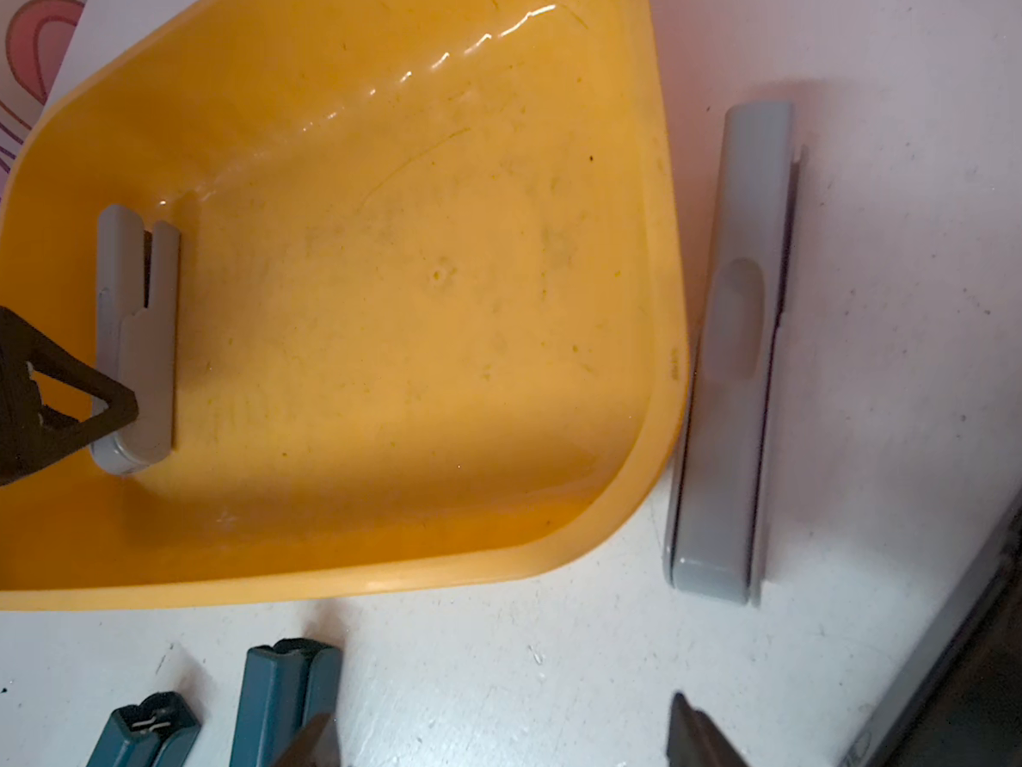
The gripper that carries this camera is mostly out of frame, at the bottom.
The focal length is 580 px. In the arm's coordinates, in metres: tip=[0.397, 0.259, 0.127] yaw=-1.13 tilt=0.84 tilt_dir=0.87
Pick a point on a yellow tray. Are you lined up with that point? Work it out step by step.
Yellow tray: pixel (608, 210)
Spot straight below the gripper: (662, 670)
Gap right in the image ≈ -0.009 m
Gap up in the image ≈ 0.161 m
Image right, in the arm's axes = (cos(yaw), sin(yaw)) = (cos(-1.13), sin(-1.13)) = (0.427, -0.904)
Image up, in the arm's axes = (-sin(yaw), cos(yaw)) = (0.904, 0.427)
Move = gap right × image right + gap up × image up = -0.009 × (0.427, -0.904) + 0.161 × (0.904, 0.427) = (0.142, 0.077) m
Goal = tip + move = (0.397, 0.259) + (0.142, 0.077) = (0.539, 0.336) m
Distance to move = √(0.142² + 0.077²) = 0.162 m
Lined up (within 0.02 m)? 0.162 ≥ 0.02, so no
